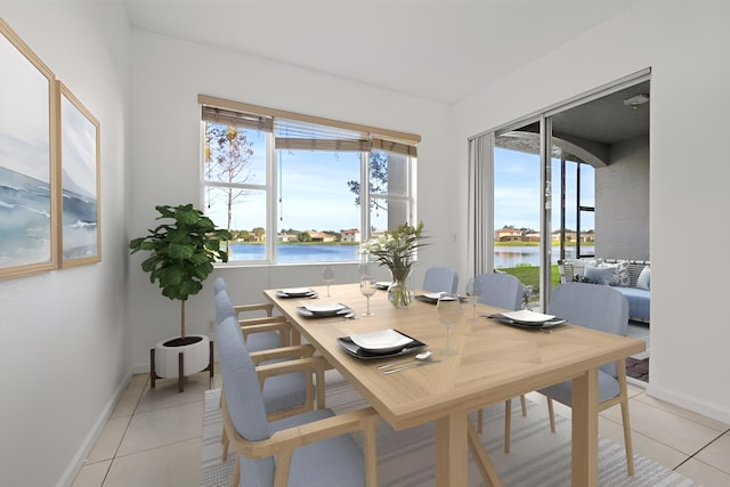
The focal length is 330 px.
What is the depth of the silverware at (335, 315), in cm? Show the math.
Opposite edges: (317, 314), (355, 314)
Physical size ≈ 20.9 cm
Size in the image = 355 - 317 = 38 px
Depth = focal length · physical size / size in the image = 330 · 20.9 / 38 = 181.5 cm
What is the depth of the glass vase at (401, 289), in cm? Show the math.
Opposite edges: (401, 267), (398, 307)
Physical size ≈ 25.3 cm
Size in the image = √((401 - 398)² + (307 - 267)²) = 40 px
Depth = focal length · physical size / size in the image = 330 · 25.3 / 40 = 208.7 cm
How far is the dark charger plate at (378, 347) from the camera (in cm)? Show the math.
Opposite edges: (337, 338), (426, 345)
Physical size ≈ 33.5 cm
Size in the image = √((426 - 337)² + (345 - 338)²) = 89 px
Depth = focal length · physical size / size in the image = 330 · 33.5 / 89 = 124.2 cm
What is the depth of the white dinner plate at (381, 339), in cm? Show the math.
Opposite edges: (355, 345), (408, 337)
Physical size ≈ 21.7 cm
Size in the image = √((408 - 355)² + (345 - 337)²) = 54 px
Depth = focal length · physical size / size in the image = 330 · 21.7 / 54 = 132.6 cm
